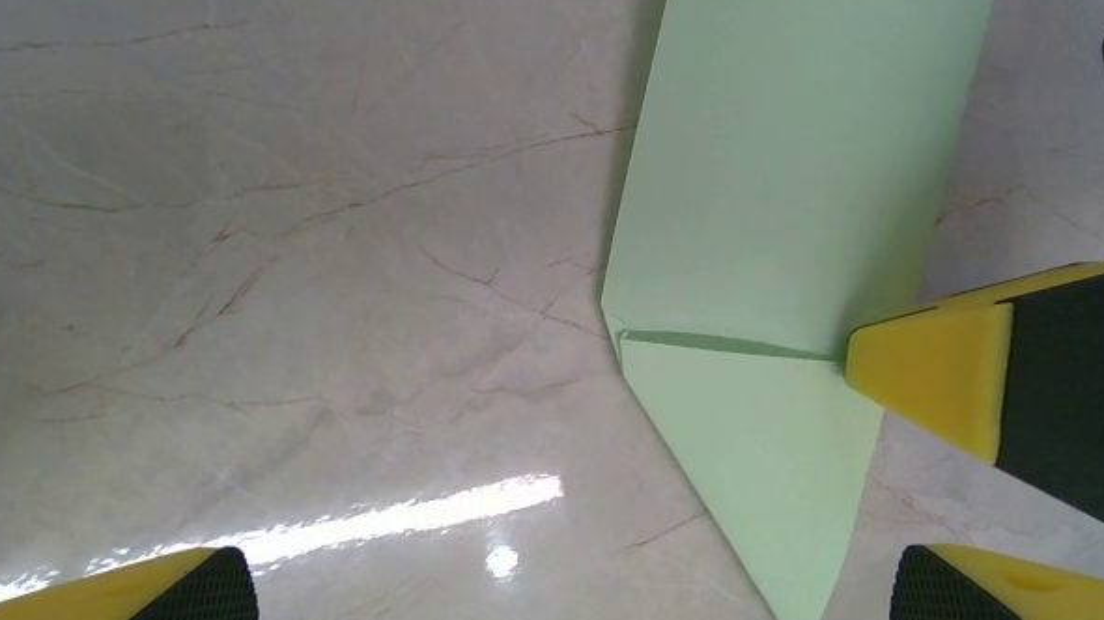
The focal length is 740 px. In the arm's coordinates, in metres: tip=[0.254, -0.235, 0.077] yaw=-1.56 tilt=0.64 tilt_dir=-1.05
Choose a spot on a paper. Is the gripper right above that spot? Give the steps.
Paper: at (822, 34)
Spot straight below the gripper: (399, 446)
Gap right in the picture ≈ 0.112 m
Gap up in the picture ≈ 0.088 m
Picture right, in the arm's axes = (cos(yaw), sin(yaw)) = (cos(-1.56), sin(-1.56)) = (0.011, -1.000)
Picture up, in the arm's axes = (-sin(yaw), cos(yaw)) = (1.000, 0.011)
Move = gap right × picture right + gap up × picture up = 0.112 × (0.011, -1.000) + 0.088 × (1.000, 0.011) = (0.089, -0.111) m
Goal = tip + move = (0.254, -0.235) + (0.089, -0.111) = (0.343, -0.346) m
Distance to move = √(0.089² + (-0.111)²) = 0.142 m
Lined up (within 0.02 m)? 0.142 ≥ 0.02, so no
